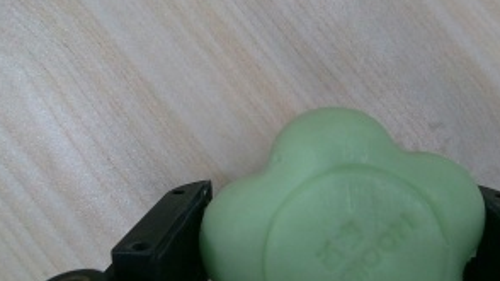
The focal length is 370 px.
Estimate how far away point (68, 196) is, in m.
0.10
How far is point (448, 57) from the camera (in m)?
0.11
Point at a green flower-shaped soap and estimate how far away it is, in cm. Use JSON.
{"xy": [340, 234], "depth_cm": 6.3}
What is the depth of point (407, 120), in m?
0.11
